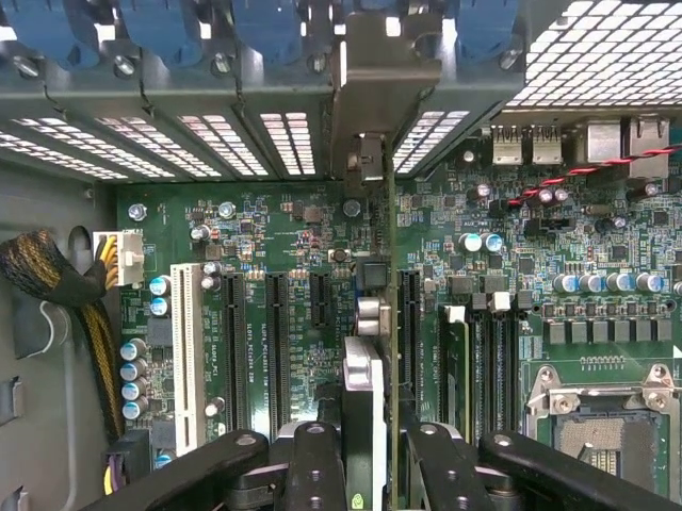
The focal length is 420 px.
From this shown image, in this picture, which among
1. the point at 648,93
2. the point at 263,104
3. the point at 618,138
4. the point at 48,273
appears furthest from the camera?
the point at 618,138

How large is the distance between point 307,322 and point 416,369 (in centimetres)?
5.6

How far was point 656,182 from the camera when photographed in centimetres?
19.9

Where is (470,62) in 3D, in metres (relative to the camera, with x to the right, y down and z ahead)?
(0.028, -0.042, 0.088)

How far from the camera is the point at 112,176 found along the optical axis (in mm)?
174

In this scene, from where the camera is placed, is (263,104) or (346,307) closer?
(263,104)

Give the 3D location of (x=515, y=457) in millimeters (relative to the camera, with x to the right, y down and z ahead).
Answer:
(40, 44, 94)

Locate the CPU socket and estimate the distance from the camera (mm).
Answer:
(602, 427), 199 mm

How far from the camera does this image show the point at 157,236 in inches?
7.69

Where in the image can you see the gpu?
[362,389]

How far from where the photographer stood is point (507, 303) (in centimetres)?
18.1

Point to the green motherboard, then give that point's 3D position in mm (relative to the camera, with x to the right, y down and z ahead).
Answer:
[268, 229], at (-34, -15, 196)

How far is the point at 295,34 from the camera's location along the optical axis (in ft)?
0.26

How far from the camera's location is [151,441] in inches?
7.65

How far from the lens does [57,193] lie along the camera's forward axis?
162 mm

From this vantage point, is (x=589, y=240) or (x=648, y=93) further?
(x=589, y=240)

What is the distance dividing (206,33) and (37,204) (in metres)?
0.11

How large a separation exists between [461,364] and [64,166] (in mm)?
172

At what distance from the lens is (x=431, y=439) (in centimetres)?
10.1

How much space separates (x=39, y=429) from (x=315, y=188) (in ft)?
0.47
